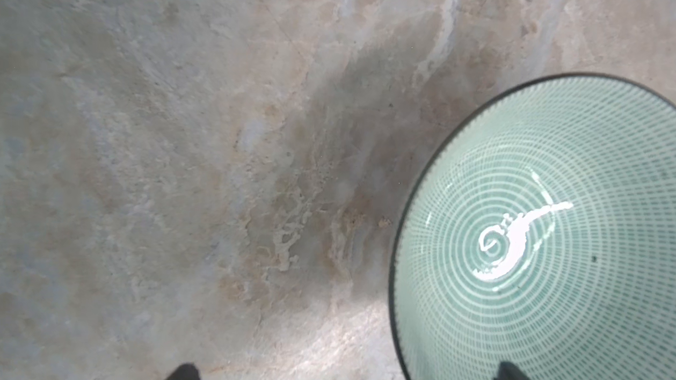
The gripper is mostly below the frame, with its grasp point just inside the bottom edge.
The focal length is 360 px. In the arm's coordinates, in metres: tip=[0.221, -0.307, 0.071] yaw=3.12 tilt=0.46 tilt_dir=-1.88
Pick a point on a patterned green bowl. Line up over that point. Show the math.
Patterned green bowl: at (568, 257)
Where the gripper would land: (329, 295)
Offset right in the image ~ 0.095 m
Offset up in the image ~ 0.016 m
Image right, in the arm's axes = (cos(yaw), sin(yaw)) = (cos(3.12), sin(3.12)) = (-1.000, 0.022)
Image up, in the arm's axes = (-sin(yaw), cos(yaw)) = (-0.022, -1.000)
Move = offset right * image right + offset up * image up = 0.095 * (-1.000, 0.022) + 0.016 * (-0.022, -1.000) = (-0.095, -0.014) m
Goal = tip + move = (0.221, -0.307) + (-0.095, -0.014) = (0.126, -0.321) m
Distance to move = sqrt((-0.095)**2 + (-0.014)**2) = 0.096 m
Lined up before the move (within 0.02 m)? 0.096 >= 0.02, so no
